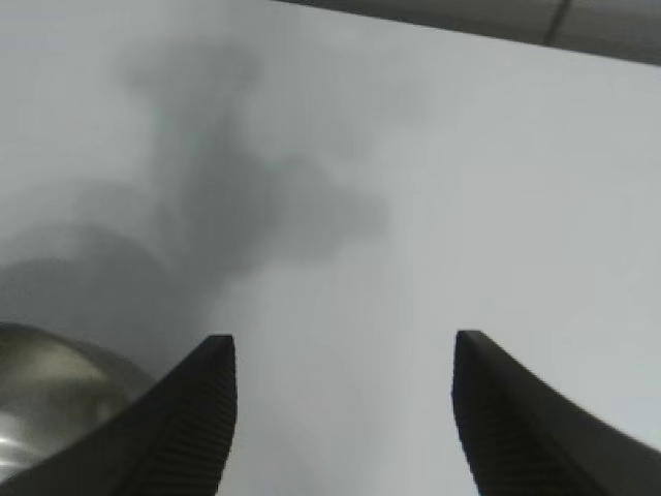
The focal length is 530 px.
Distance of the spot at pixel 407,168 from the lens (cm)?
roughly 33.2 cm
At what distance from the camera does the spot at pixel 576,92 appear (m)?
roughly 0.337 m
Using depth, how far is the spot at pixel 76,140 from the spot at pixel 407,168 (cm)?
roughly 22.7 cm
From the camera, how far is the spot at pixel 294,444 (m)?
roughly 0.293 m
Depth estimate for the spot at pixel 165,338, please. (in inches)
roughly 12.6 in
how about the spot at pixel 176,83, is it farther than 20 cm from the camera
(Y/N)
Y
